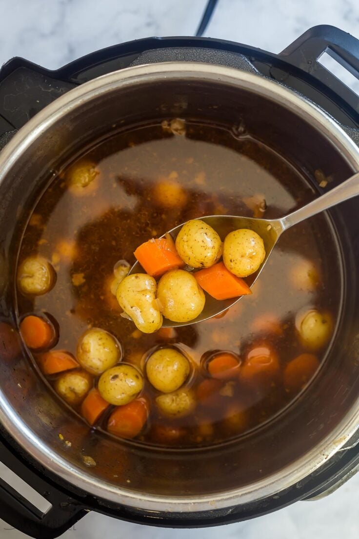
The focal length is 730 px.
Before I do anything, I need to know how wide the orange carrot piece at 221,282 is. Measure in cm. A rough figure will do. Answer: 2 cm
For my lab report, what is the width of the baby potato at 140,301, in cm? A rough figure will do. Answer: 2 cm
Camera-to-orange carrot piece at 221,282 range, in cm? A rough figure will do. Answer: 43 cm
